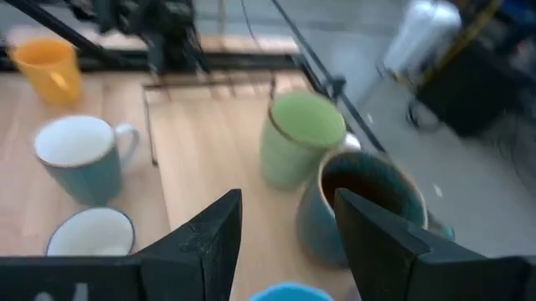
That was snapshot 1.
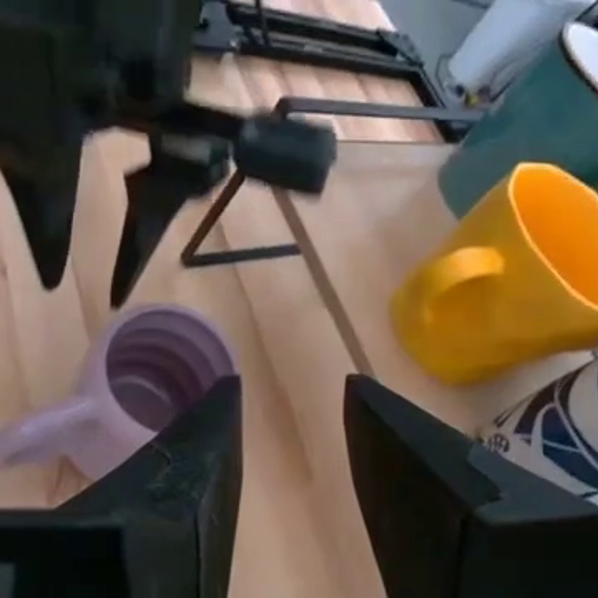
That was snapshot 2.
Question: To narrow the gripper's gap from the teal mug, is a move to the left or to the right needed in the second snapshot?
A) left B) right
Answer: B)

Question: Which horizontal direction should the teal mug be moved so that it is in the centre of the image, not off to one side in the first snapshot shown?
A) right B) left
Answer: A)

